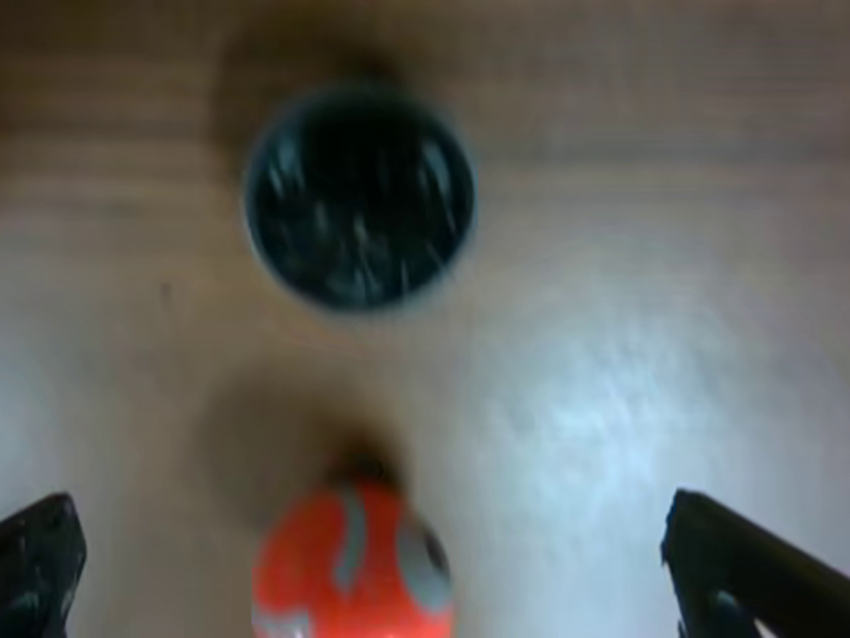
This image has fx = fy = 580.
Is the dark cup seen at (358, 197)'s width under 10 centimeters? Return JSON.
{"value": true}

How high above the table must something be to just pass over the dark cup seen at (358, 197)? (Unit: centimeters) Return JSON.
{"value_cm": 2.3}

